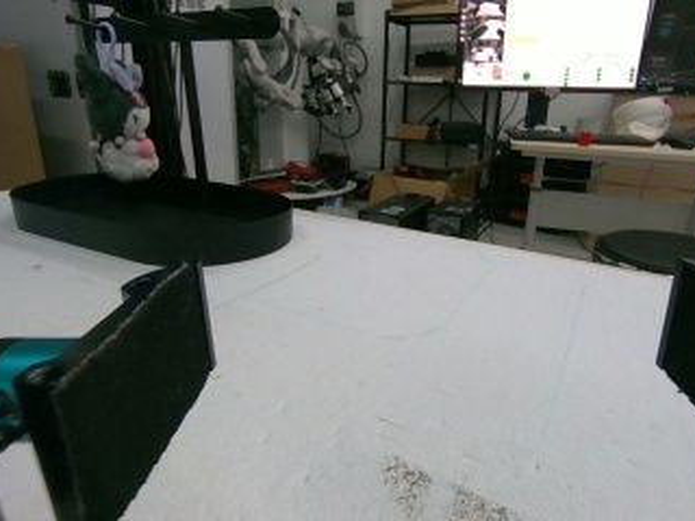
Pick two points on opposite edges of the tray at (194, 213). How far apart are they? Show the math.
Actual span ≈ 25.7 cm
Opposite edges: (13, 214), (293, 225)
Span in the image = √((293 - 13)² + (225 - 214)²) = 280 px
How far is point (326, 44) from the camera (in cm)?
307.8
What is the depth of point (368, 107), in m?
3.288
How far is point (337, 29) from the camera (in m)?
3.164
